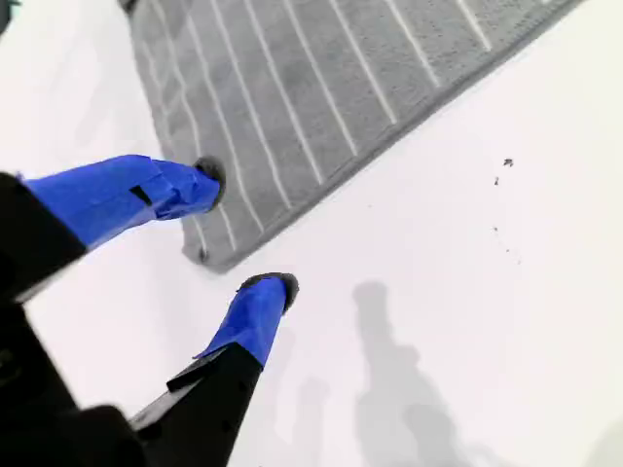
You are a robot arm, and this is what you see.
Prompt: What's the distance to the towel @ (x=320, y=88) from the camera position? No need to be exact. Use a full sentence.
Response: The picture puts the towel @ (x=320, y=88) at a depth of 0.22 m.

Prompt: How far does the spot at pixel (x=162, y=113) sit from the spot at pixel (x=17, y=134)? No need to be exact. Use a full sentence.
Response: A straight line from the spot at pixel (x=17, y=134) to the spot at pixel (x=162, y=113) would be 0.23 m long.

Prompt: Could you estimate how far the spot at pixel (x=81, y=349) is from the camera? No need to be exact. Use a full sentence.
Response: The spot at pixel (x=81, y=349) lies at roughly 0.32 m from the camera.

